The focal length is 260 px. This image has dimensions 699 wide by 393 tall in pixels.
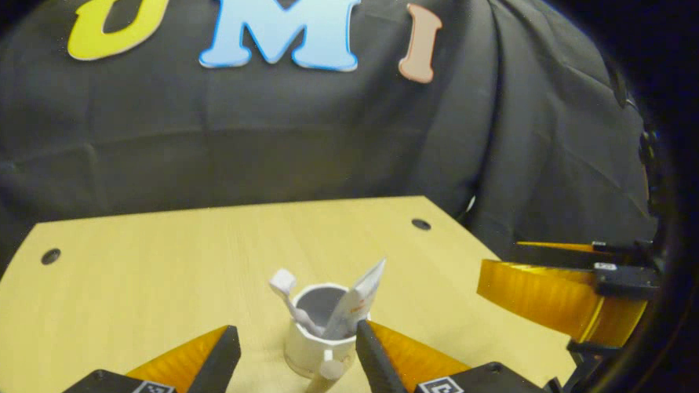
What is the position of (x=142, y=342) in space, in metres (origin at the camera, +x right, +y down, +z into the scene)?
(-0.249, 0.207, 0.181)

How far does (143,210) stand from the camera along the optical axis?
50.8 centimetres

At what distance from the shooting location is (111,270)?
0.863 feet

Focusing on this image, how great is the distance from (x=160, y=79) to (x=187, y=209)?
402 mm

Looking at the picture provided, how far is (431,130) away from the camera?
69.0 centimetres

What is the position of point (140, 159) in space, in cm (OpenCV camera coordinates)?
(-50.4, -12.5, 46.0)

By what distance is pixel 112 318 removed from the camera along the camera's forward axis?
0.189 m

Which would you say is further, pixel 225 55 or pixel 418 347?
pixel 225 55

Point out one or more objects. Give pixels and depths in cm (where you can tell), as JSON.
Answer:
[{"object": "toothpaste tube", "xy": [358, 298]}, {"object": "white cup", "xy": [311, 343], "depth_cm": 18.2}, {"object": "wooden desktop", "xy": [140, 296], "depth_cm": 24.4}, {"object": "white toothbrush", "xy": [282, 280]}]

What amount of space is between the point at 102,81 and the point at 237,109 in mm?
381

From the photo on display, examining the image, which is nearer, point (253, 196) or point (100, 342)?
point (100, 342)

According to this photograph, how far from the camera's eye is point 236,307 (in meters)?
0.286

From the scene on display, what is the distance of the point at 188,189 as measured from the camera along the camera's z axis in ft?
1.812

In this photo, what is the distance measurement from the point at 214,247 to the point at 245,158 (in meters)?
0.298

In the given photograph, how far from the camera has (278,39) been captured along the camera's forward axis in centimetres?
49.5

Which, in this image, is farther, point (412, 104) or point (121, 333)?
point (412, 104)

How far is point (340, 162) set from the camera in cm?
72.1

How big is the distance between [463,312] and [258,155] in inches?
23.64
